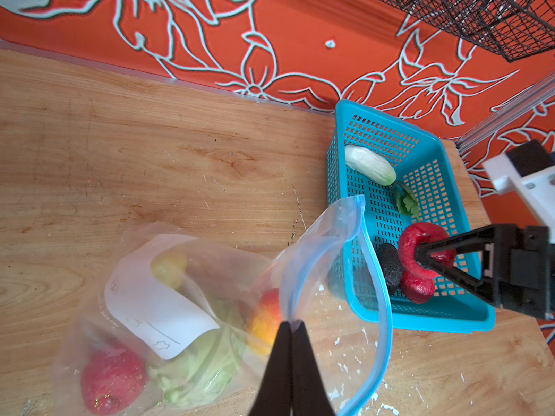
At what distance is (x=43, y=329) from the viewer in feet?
0.90

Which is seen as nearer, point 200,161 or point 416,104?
point 200,161

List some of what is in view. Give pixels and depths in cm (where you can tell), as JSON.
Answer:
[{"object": "zip-top bag", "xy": [204, 274]}, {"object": "teal basket", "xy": [430, 322], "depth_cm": 30.3}, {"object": "zipper", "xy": [380, 288], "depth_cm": 13.4}]

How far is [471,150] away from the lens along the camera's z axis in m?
0.72

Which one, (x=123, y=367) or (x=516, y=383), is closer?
(x=123, y=367)

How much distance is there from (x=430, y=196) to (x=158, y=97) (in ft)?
1.84

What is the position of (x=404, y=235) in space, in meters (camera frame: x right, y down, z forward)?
(0.154, 0.031, 0.276)

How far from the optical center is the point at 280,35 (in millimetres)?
415

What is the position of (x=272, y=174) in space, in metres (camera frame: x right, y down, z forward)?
(-0.007, -0.060, 0.441)

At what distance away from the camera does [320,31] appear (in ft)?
1.36

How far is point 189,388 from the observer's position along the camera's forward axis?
271 mm

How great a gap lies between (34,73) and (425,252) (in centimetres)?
60.1

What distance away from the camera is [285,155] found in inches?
18.46

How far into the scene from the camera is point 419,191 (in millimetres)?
496

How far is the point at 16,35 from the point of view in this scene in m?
0.39

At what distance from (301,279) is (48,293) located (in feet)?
1.11

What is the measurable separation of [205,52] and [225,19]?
6.9 centimetres

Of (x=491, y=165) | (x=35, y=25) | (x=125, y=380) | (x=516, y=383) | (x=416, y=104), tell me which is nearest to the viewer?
(x=491, y=165)
